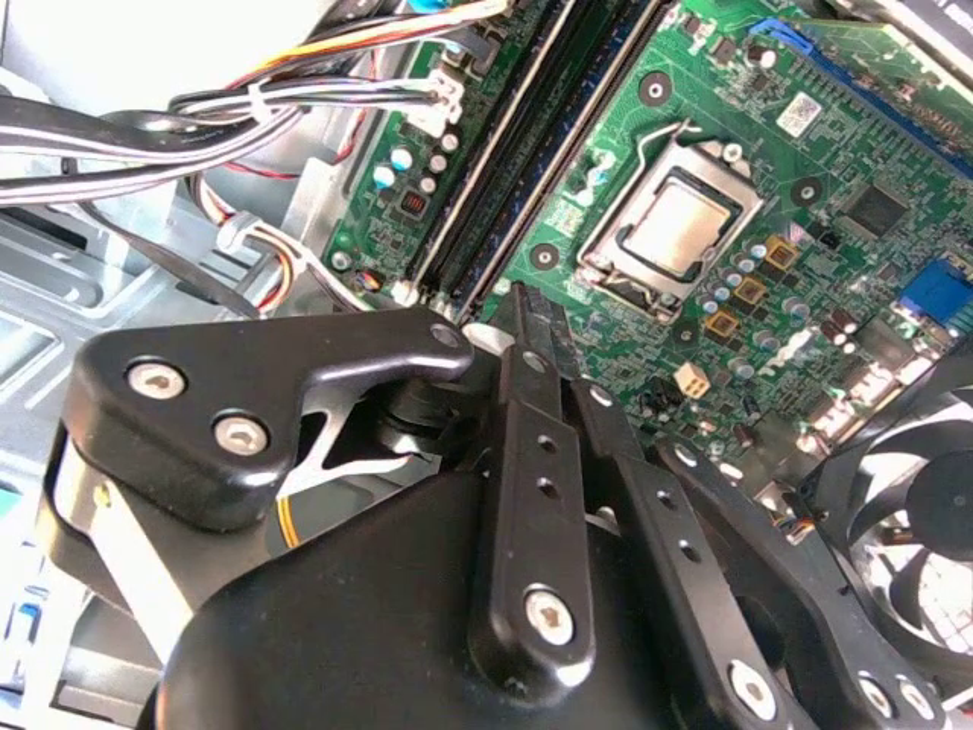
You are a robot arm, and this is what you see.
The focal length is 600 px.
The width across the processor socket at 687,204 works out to 49 mm.
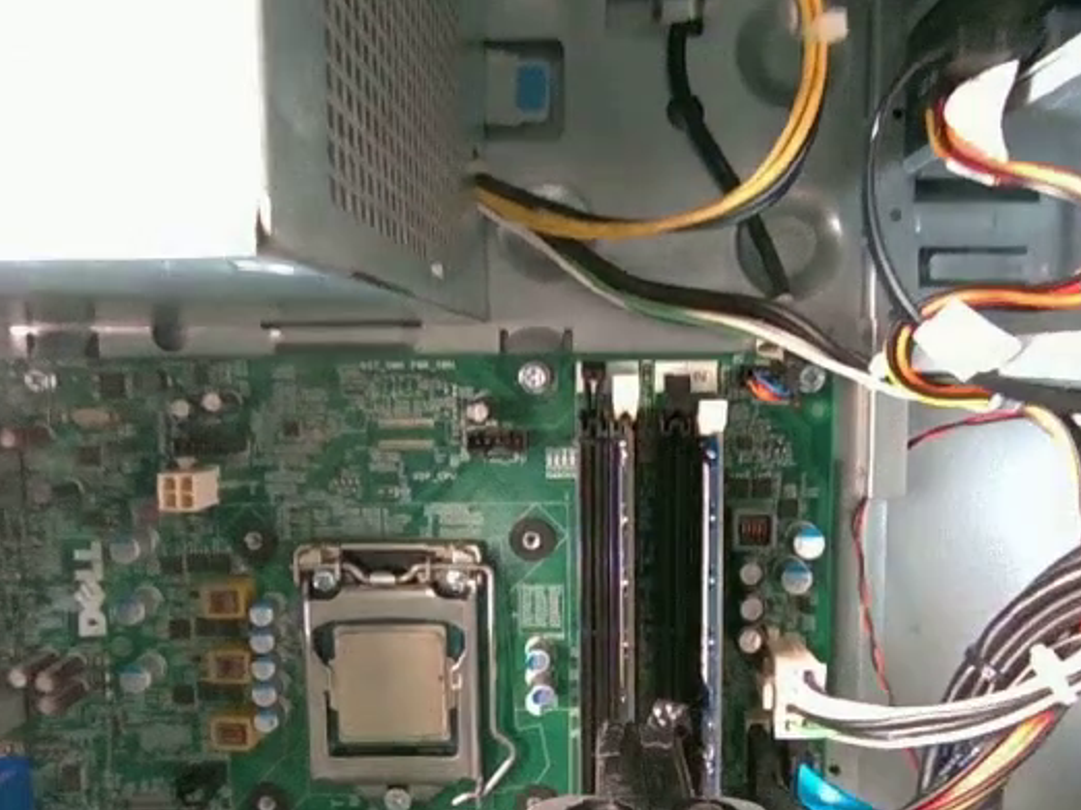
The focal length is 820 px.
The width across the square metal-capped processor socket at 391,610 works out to 46 mm.
